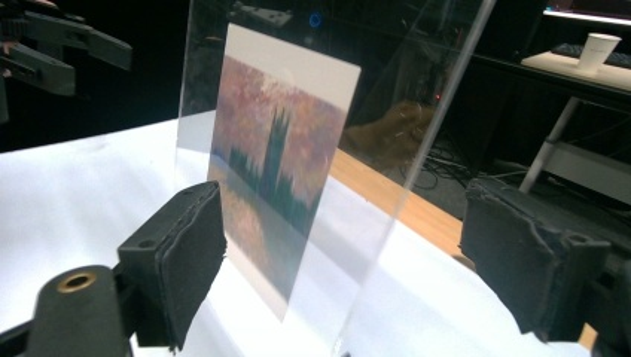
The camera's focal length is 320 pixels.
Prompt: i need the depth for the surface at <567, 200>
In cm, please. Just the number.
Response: 172.7

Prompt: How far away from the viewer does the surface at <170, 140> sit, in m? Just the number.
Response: 0.565

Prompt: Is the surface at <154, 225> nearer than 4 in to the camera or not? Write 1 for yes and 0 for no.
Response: 1

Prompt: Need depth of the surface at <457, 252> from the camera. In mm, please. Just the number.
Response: 430

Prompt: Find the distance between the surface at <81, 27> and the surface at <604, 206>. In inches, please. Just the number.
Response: 87.8

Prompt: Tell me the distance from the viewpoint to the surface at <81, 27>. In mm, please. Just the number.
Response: 304

